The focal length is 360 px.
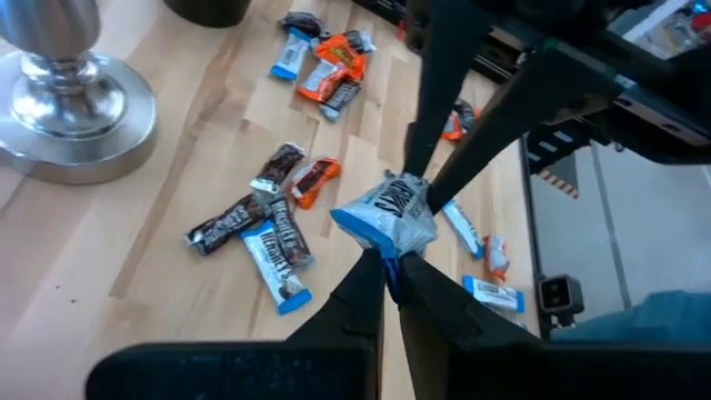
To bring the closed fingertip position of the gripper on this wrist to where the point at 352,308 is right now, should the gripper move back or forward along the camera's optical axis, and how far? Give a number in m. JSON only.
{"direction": "back", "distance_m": 0.040}

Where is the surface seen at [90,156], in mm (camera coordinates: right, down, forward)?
(-224, -40, 297)

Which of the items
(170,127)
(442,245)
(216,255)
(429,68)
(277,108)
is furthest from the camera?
(442,245)

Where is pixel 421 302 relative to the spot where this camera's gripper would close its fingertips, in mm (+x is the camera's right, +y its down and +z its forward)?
(3, 1, -35)

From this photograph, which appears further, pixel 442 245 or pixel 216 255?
pixel 442 245

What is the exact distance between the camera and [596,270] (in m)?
2.018

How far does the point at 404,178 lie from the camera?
13.7 centimetres

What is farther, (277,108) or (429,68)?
(277,108)

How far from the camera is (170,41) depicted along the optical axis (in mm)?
413

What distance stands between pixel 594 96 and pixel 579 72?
0.010 meters

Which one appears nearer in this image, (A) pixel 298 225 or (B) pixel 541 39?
(B) pixel 541 39

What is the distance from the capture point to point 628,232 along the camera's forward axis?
234.0 centimetres

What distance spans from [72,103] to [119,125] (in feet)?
0.115

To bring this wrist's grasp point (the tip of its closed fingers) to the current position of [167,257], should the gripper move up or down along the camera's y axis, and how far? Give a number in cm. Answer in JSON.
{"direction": "down", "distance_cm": 2.9}

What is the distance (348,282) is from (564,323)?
1.651 feet

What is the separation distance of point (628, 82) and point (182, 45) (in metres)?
0.444

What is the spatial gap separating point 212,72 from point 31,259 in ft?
0.849

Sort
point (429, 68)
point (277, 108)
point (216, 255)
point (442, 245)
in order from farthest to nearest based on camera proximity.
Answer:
1. point (442, 245)
2. point (277, 108)
3. point (216, 255)
4. point (429, 68)

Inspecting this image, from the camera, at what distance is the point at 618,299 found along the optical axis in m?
1.998

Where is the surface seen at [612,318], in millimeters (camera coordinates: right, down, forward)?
(633, 286, 887)

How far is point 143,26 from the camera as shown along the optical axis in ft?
1.332

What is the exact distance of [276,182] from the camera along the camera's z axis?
1.273 ft

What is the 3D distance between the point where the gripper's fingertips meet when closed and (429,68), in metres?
0.073

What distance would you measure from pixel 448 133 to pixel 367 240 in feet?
1.589

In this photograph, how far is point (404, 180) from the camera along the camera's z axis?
13.5cm

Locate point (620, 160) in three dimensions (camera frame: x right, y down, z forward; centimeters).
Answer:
(199.3, -32.7, 270.9)

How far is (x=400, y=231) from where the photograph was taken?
11.2cm
